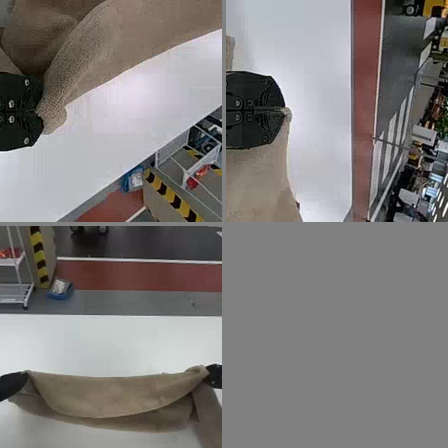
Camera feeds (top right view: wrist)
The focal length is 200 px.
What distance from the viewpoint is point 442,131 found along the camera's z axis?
988.5cm

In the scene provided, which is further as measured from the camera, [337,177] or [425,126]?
[425,126]

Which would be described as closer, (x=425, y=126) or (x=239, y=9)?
(x=239, y=9)

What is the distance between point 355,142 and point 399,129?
3337 millimetres

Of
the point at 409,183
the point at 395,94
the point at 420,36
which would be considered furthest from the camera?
the point at 409,183

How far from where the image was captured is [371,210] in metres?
5.564

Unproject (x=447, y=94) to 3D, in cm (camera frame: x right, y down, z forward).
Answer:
(718.1, -105.0, 1245.2)

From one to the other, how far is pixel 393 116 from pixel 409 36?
192.9cm

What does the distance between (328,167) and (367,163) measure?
346.7 centimetres

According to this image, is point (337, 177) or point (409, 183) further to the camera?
point (409, 183)

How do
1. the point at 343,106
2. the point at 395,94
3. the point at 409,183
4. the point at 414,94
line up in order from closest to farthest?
the point at 343,106, the point at 395,94, the point at 414,94, the point at 409,183

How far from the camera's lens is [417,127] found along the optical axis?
7.470 m

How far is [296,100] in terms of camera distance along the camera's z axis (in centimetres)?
47.3

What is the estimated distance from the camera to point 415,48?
5421mm

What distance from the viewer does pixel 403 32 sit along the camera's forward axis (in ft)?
13.072

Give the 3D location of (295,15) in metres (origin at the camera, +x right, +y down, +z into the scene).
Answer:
(-0.082, -0.188, 0.398)

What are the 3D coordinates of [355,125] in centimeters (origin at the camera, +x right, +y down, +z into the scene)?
(27.1, 21.1, 294.2)

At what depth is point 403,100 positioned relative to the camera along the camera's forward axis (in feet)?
18.529

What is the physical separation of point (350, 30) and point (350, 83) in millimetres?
169

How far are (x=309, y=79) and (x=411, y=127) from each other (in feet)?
26.802

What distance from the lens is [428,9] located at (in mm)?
3414

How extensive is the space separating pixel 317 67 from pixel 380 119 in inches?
143.41

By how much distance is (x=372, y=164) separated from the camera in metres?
4.414
